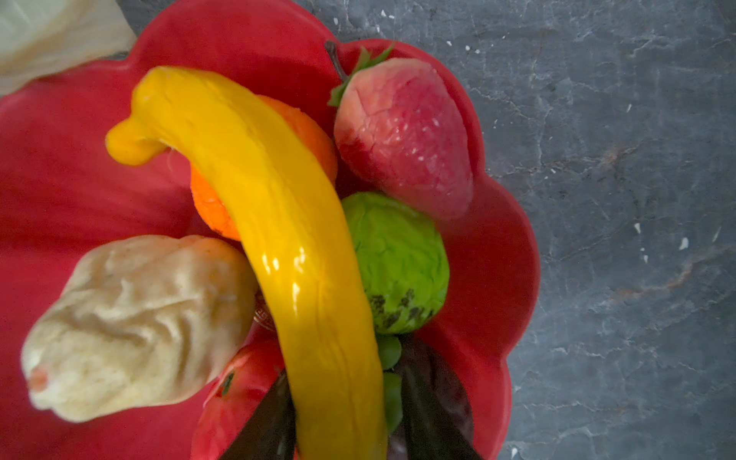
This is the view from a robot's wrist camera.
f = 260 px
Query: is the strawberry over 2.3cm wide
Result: yes
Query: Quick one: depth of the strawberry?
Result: As far as I can tell, the strawberry is 10cm from the camera.
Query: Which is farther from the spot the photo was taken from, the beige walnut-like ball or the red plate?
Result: Between the red plate and the beige walnut-like ball, the one that lies farther from the camera is the red plate.
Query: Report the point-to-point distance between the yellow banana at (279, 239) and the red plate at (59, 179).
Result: Going straight from the yellow banana to the red plate covers 12cm.
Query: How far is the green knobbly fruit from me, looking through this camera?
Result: Measured from the camera, the green knobbly fruit is 10cm away.
